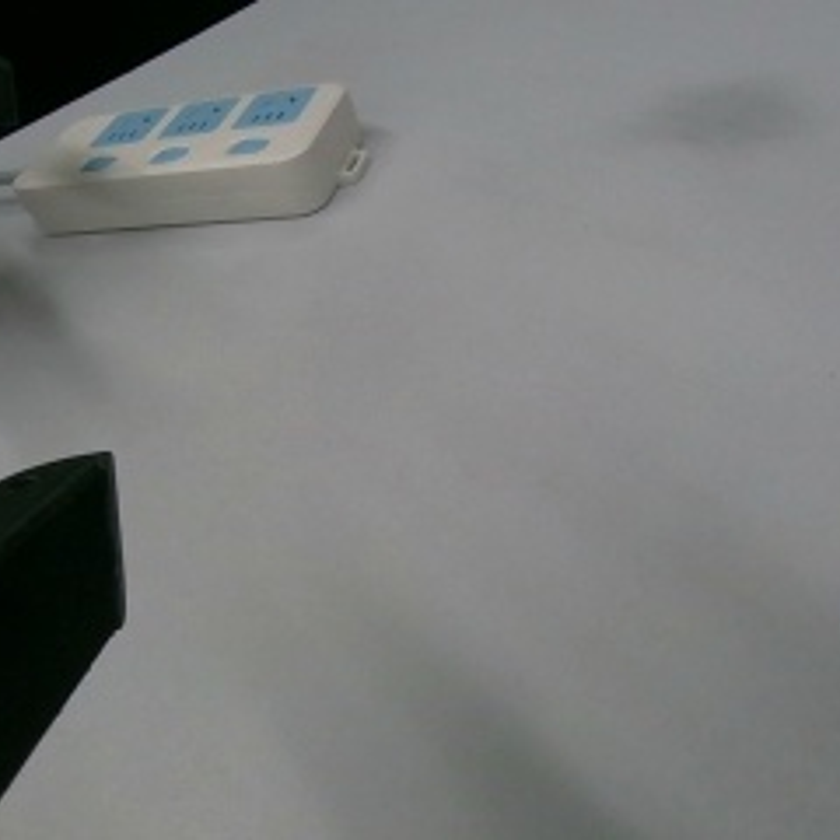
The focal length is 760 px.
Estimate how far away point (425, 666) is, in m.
0.180
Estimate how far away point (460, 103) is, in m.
0.351
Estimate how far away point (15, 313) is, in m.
0.343
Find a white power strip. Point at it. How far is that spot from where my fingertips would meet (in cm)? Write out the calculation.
Where the fingertips would meet: pixel (464, 463), depth ≈ 11.2 cm
White power strip: pixel (243, 155), depth ≈ 32.1 cm
Ahead = object depth - fingertip depth = 32.1 - 11.2 = 20.9 cm
Right of the fingertips ≈ -7.7 cm
Down from the fingertips ≈ -11.8 cm
Straight-line distance = sqrt(ahead^2 + right^2 + down^2) = sqrt(20.9^2 + (-7.7)^2 + (-11.8)^2) = 25.2 cm
